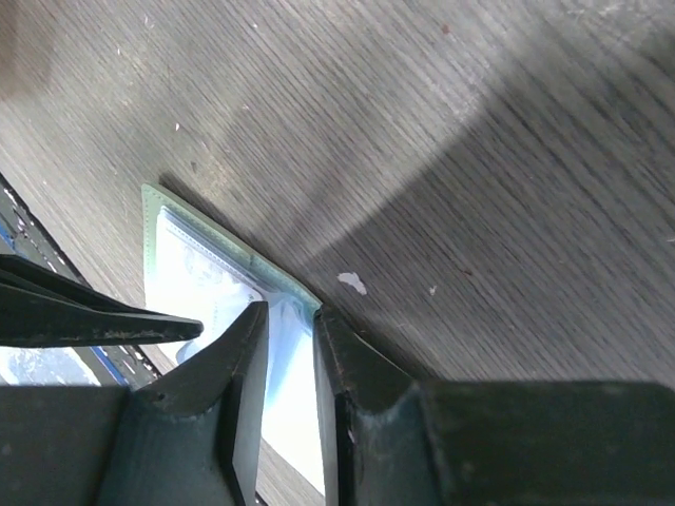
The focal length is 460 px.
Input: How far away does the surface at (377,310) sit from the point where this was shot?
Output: Approx. 0.147m.
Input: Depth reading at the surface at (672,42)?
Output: Approx. 0.080m.
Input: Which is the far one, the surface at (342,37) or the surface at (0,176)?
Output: The surface at (0,176).
